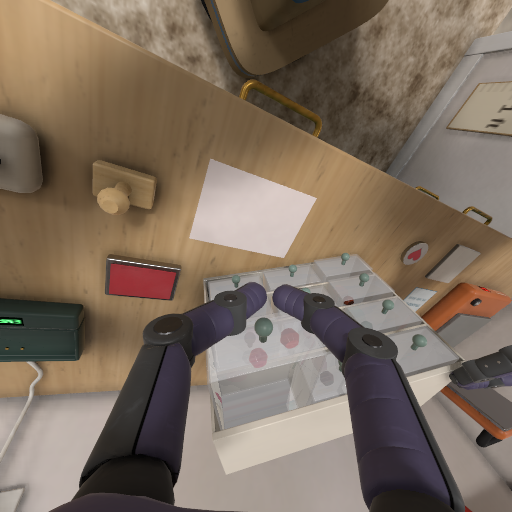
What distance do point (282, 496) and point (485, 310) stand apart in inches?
26.29

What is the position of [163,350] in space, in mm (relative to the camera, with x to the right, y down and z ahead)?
(-32, 33, 73)

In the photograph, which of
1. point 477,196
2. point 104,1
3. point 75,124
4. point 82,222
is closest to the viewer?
point 75,124

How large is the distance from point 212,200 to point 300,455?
1.953ft

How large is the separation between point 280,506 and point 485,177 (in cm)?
118.9

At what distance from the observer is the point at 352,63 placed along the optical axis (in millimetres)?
846

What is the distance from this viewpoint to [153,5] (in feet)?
2.11

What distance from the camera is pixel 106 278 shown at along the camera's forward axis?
10.90 inches

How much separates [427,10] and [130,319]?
1.42 meters

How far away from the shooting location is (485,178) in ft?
2.61

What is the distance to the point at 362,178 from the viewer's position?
29.3cm

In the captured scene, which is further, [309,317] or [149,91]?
[149,91]

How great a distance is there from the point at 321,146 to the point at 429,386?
0.30m

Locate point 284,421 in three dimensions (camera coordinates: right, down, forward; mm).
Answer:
(25, 145, 185)

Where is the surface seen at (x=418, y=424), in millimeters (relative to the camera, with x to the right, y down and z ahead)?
(42, 43, 54)

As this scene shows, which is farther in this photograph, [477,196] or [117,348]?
[477,196]

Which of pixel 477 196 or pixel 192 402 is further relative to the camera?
pixel 477 196

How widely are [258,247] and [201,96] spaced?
7.49 inches

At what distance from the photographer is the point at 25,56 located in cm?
16.3

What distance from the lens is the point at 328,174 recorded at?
27.7 centimetres

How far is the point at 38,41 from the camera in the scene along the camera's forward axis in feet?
0.52

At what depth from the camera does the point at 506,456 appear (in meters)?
0.64

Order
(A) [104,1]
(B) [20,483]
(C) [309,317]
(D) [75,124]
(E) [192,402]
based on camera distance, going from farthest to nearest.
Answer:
1. (A) [104,1]
2. (E) [192,402]
3. (B) [20,483]
4. (D) [75,124]
5. (C) [309,317]
